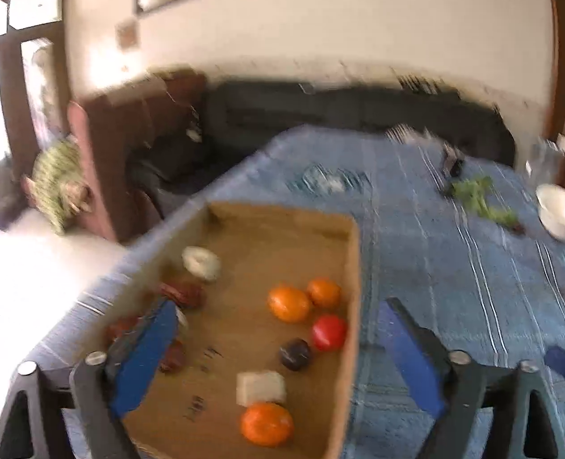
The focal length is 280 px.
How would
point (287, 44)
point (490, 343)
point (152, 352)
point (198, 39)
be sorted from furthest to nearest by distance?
1. point (198, 39)
2. point (287, 44)
3. point (490, 343)
4. point (152, 352)

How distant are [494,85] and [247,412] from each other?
70.56 inches

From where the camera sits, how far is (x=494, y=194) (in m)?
0.460

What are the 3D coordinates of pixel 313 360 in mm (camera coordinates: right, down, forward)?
(26, 107, 207)

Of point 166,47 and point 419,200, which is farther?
point 166,47

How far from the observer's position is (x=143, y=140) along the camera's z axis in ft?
4.419

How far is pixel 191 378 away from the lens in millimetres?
187

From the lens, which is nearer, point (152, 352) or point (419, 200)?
point (152, 352)

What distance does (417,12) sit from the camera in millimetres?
1025

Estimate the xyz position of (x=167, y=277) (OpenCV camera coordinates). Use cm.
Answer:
(-12.6, 5.3, 28.2)

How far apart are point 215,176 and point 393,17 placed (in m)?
1.347

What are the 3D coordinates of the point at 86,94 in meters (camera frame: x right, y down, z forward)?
(-2.194, -1.507, 2.226)

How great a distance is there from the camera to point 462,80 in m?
1.136

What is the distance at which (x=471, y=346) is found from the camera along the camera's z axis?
0.677ft

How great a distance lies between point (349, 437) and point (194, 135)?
1.646 m

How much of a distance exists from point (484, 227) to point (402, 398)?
317 millimetres

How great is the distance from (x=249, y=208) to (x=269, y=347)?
0.189 m

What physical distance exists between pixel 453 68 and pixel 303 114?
929 millimetres

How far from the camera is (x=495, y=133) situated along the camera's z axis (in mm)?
1021

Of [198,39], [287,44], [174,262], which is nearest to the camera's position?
[174,262]

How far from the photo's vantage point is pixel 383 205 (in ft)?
1.376

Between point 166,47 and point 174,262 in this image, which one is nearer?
point 174,262

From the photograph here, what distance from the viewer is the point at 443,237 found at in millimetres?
347
